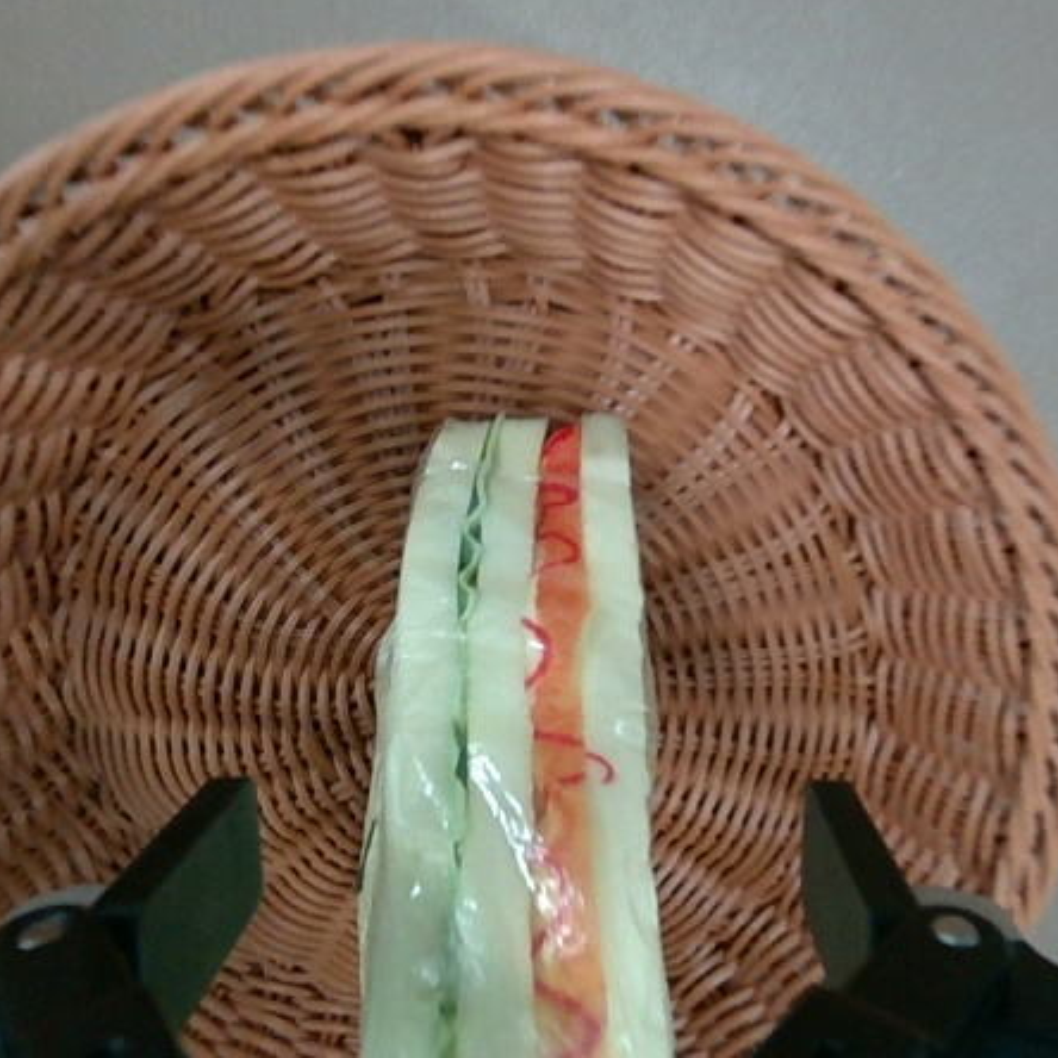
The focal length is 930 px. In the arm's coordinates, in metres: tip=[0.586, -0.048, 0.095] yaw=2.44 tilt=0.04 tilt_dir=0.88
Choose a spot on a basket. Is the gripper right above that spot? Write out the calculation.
Basket: pixel (148, 396)
Where the gripper would land: (538, 794)
Gap right in the picture ≈ -0.101 m
Gap up in the picture ≈ 0.064 m
Picture right, in the arm's axes = (cos(yaw), sin(yaw)) = (cos(2.44), sin(2.44)) = (-0.764, 0.645)
Picture up, in the arm's axes = (-sin(yaw), cos(yaw)) = (-0.645, -0.764)
Move = gap right × picture right + gap up × picture up = -0.101 × (-0.764, 0.645) + 0.064 × (-0.645, -0.764) = (0.036, -0.114) m
Target = tip + move = (0.586, -0.048) + (0.036, -0.114) = (0.622, -0.162) m
Distance to move = √(0.036² + (-0.114)²) = 0.120 m
Lined up (within 0.02 m)? 0.120 ≥ 0.02, so no
